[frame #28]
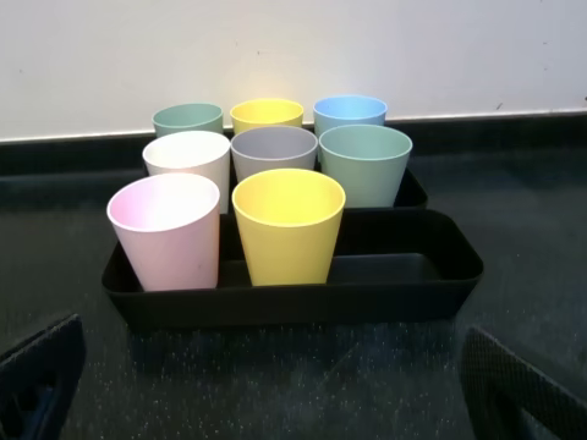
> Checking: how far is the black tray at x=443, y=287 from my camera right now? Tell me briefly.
Maybe 26.4 centimetres.
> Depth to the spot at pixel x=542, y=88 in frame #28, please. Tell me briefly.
It's roughly 48.5 centimetres from the lens.
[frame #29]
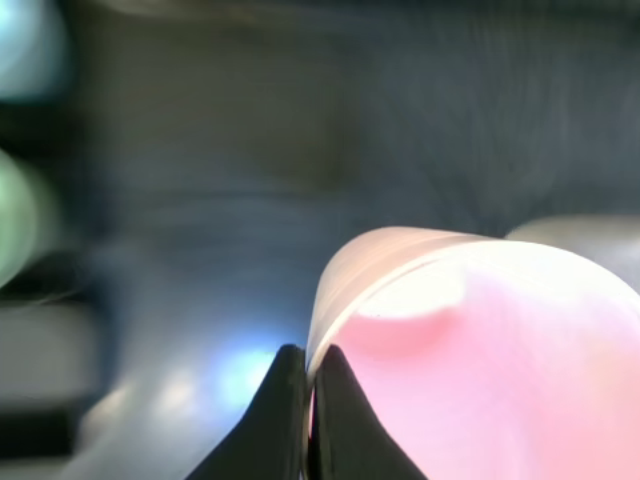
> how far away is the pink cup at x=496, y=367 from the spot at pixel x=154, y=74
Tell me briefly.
About 24.1 centimetres, straight-line.
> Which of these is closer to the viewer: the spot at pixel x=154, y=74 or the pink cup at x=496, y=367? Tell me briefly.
The nearer one is the pink cup at x=496, y=367.
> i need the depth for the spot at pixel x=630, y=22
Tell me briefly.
I'd say 35.9 centimetres.
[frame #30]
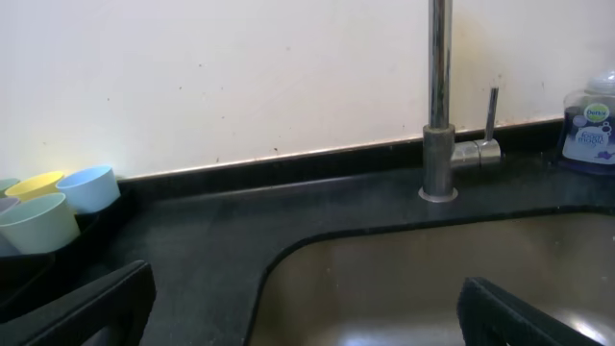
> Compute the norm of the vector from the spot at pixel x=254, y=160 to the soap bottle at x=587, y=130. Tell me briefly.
approx 44.7 centimetres
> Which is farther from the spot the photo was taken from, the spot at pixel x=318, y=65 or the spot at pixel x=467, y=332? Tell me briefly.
The spot at pixel x=318, y=65 is farther.
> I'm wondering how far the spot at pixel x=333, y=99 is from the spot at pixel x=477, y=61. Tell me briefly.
About 20.0 centimetres apart.
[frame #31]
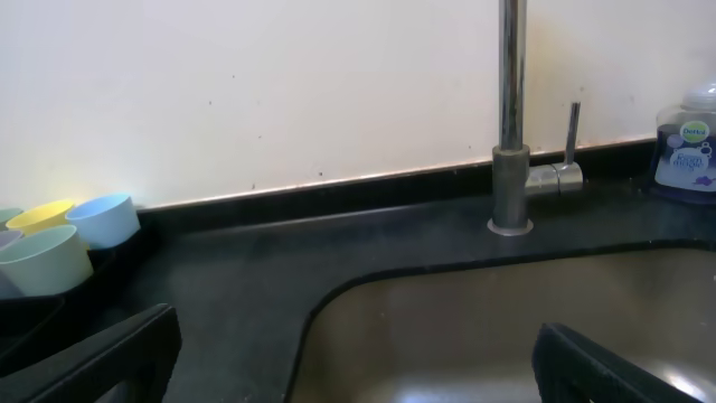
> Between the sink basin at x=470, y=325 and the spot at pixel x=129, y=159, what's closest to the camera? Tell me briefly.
The sink basin at x=470, y=325 sits closer.
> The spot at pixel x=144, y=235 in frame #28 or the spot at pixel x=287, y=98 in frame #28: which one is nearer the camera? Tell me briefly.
The spot at pixel x=144, y=235 in frame #28 is the nearer one.
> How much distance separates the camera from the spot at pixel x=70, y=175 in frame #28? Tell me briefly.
It's 49.1 centimetres away.
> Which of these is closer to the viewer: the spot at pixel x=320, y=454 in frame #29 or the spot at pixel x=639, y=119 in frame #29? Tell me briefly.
I'd say the spot at pixel x=320, y=454 in frame #29.
